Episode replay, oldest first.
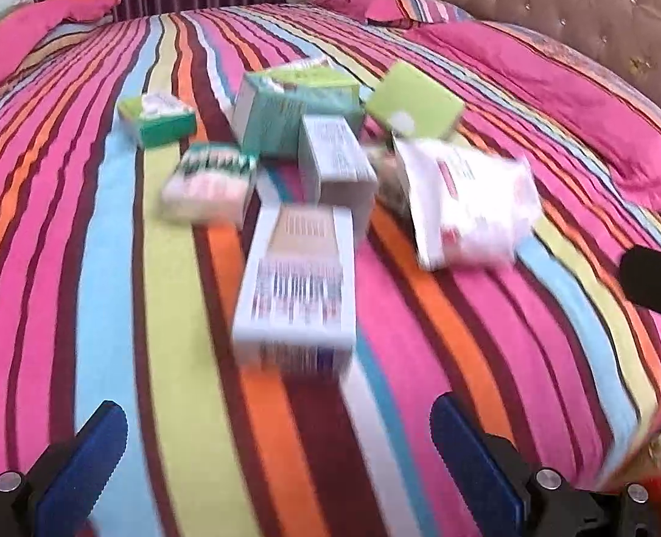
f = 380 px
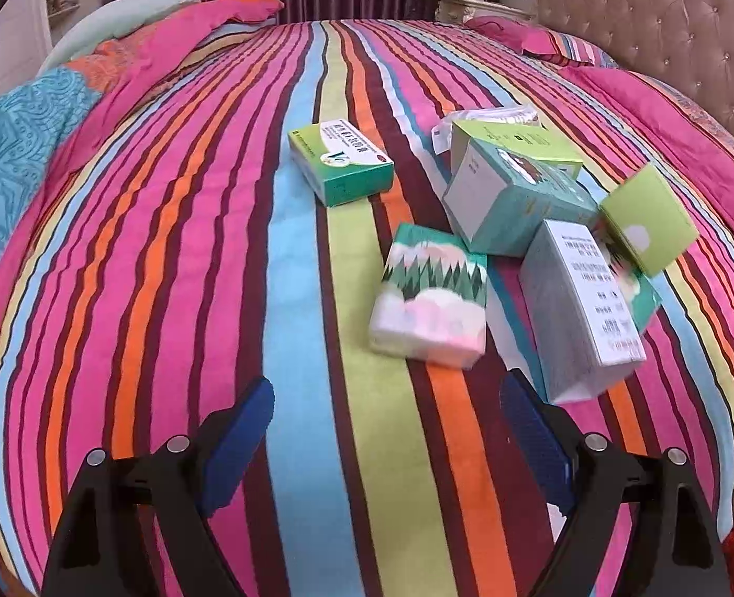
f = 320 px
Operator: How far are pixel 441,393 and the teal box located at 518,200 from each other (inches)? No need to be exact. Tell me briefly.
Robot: About 4 inches.
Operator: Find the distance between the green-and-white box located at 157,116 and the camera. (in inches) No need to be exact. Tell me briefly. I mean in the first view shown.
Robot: Approximately 11 inches.
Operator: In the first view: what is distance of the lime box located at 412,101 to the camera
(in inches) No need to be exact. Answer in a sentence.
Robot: I'd say 9 inches.
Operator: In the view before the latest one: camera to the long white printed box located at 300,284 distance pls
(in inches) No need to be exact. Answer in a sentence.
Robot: The long white printed box located at 300,284 sits about 6 inches away.
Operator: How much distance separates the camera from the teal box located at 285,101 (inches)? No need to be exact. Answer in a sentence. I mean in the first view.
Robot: It's about 9 inches away.
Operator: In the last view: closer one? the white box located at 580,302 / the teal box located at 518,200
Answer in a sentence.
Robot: The nearer one is the white box.
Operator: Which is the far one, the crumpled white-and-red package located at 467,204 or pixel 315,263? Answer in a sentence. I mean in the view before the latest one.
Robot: That would be the crumpled white-and-red package located at 467,204.
